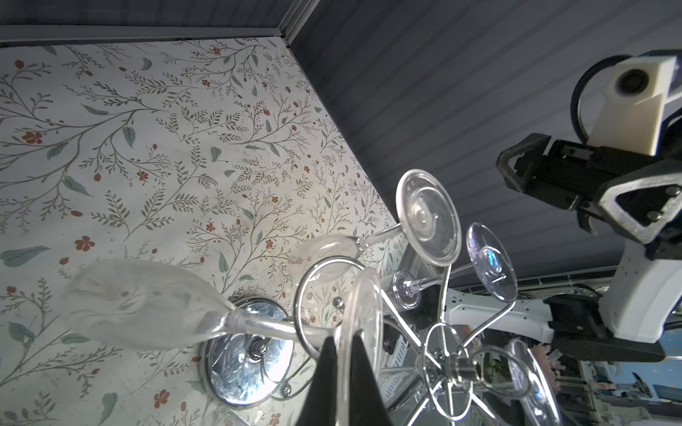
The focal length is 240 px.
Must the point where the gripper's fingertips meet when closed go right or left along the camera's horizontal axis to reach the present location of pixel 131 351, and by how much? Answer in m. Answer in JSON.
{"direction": "left", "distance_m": 0.255}

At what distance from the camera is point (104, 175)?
0.321 meters

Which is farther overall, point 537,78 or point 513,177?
point 537,78

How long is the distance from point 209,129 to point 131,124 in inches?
4.38

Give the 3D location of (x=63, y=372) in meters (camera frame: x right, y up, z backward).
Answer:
(-0.293, -0.157, -0.251)

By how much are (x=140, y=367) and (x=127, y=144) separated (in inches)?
11.22

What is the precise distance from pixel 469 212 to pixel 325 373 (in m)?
0.786

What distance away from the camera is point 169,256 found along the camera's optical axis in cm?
34.4

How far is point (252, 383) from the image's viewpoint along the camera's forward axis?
353 mm

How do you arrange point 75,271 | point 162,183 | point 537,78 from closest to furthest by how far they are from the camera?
point 75,271 < point 162,183 < point 537,78

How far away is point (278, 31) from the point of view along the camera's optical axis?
0.686m

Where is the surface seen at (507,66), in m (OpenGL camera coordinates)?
(0.375, 0.310, -0.539)

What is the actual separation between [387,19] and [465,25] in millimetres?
185

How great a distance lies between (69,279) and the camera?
272mm

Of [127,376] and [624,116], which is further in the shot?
[127,376]

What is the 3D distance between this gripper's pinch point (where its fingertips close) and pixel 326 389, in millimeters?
28

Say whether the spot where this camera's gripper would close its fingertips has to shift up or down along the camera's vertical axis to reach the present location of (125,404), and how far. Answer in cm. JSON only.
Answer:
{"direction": "down", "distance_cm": 15.5}

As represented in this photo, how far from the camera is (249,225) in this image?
0.442 metres

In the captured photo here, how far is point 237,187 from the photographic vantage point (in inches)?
17.67

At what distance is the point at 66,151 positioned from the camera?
0.302 m

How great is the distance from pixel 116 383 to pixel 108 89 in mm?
372

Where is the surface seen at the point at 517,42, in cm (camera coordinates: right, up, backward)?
(37.8, 34.4, -51.3)

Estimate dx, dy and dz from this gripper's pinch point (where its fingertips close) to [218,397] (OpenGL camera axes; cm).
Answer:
(-16.7, -18.3, -23.0)

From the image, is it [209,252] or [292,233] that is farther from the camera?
[292,233]

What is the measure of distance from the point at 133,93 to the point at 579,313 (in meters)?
0.832

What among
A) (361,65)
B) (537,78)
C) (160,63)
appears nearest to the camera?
(160,63)

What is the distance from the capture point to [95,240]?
0.297 m
